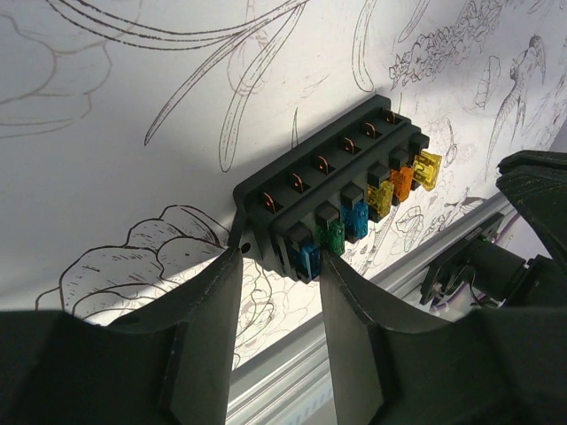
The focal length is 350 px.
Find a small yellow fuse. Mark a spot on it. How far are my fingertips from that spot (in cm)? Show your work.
Where the fingertips would meet: at (269, 255), depth ≈ 15.0 cm
Small yellow fuse: at (426, 163), depth ≈ 16.9 cm
Ahead = object depth − fingertip depth = 16.9 − 15.0 = 1.9 cm
Right of the fingertips ≈ 7.6 cm
Down from the fingertips ≈ -4.3 cm
Distance = √(ahead² + right² + down²) = √(1.9² + 7.6² + (-4.3)²) = 8.9 cm
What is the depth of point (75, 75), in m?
0.087
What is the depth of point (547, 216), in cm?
14.2
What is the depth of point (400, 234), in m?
0.291
